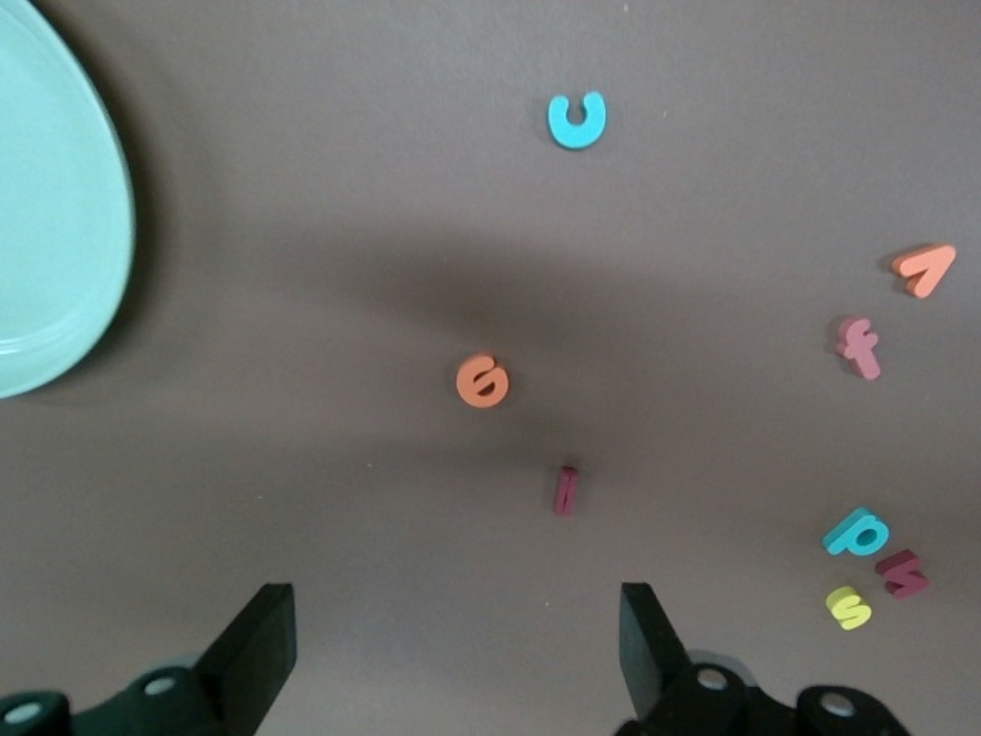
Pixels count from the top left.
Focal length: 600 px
**Question:** Would you say the green plate seen at (54, 230) is less than 18 cm from the gripper's fingertips? Return a boolean.
**Answer:** false

